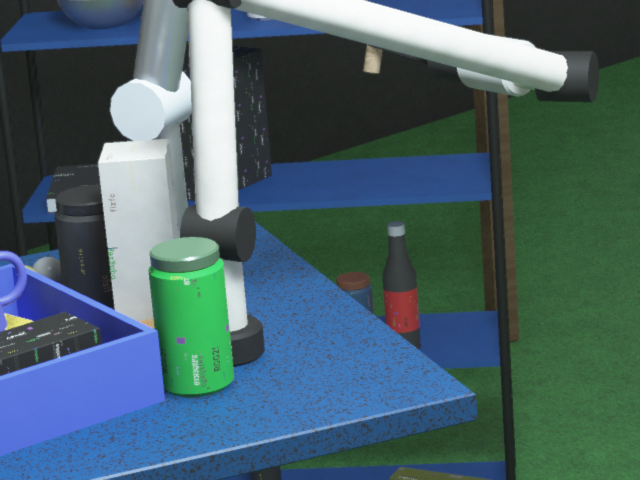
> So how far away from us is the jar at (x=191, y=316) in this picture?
2.1 m
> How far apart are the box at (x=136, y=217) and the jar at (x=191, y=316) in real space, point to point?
0.2 m
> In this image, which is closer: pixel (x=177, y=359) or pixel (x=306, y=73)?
Pixel (x=177, y=359)
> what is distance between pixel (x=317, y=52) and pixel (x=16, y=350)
4.0 m
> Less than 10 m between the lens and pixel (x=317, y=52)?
Yes
